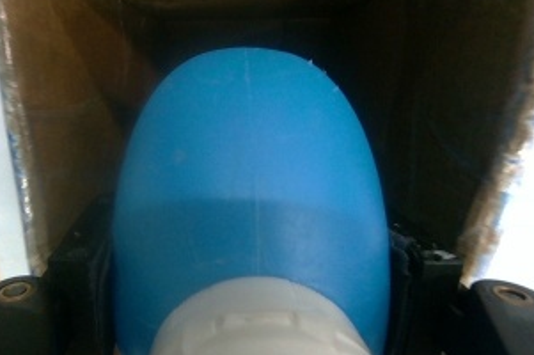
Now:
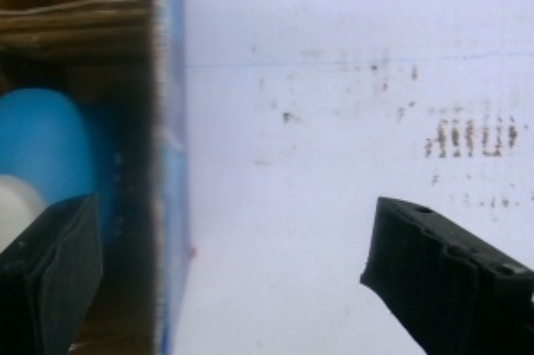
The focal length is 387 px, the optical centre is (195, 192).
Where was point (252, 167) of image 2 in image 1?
hidden
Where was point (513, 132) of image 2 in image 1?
out of view
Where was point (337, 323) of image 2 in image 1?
hidden
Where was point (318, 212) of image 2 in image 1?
hidden
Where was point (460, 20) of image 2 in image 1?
out of view
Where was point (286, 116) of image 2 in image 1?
hidden
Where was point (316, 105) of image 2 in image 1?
hidden
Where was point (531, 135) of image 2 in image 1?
out of view
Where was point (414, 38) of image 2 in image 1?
out of view
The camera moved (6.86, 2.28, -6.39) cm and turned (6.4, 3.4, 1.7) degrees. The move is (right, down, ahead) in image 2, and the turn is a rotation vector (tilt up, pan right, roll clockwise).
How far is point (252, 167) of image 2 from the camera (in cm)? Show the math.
Match in image 1: hidden, so can't triangulate
Estimated depth ≈ 31.1 cm
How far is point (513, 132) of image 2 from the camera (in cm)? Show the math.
Match in image 1: out of view, so can't triangulate
Estimated depth ≈ 30.3 cm
